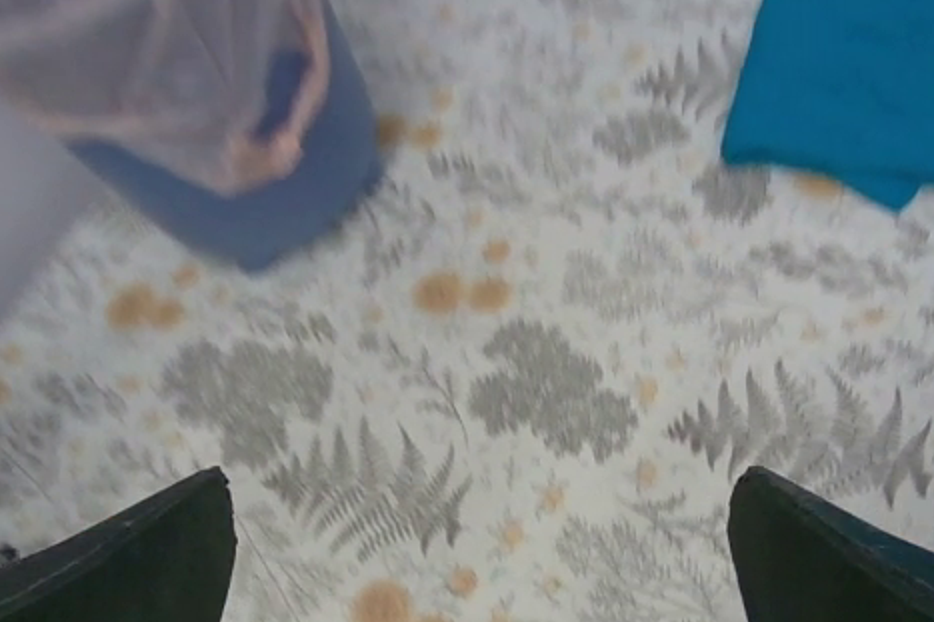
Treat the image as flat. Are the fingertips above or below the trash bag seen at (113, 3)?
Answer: Below
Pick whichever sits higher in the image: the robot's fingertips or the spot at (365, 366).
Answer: The spot at (365, 366)
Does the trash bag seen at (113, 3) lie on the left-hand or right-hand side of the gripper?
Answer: left
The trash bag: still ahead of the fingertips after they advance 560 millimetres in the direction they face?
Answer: No
